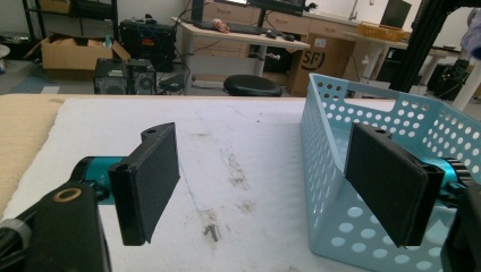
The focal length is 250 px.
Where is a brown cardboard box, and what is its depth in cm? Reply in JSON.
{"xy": [322, 59], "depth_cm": 259.5}
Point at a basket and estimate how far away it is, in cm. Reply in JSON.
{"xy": [371, 31], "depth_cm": 209.0}
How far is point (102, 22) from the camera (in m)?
2.499
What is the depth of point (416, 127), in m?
0.396
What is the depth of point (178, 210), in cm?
21.2
